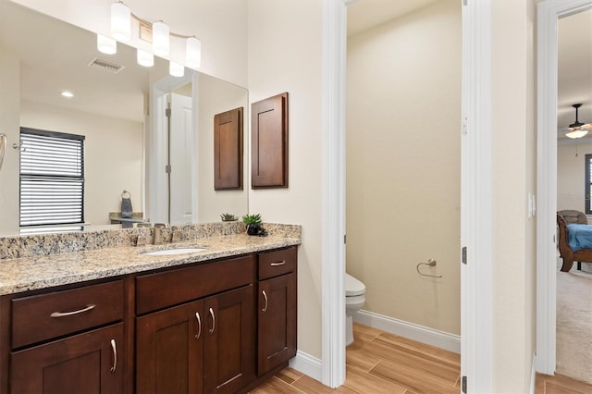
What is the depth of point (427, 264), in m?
2.52
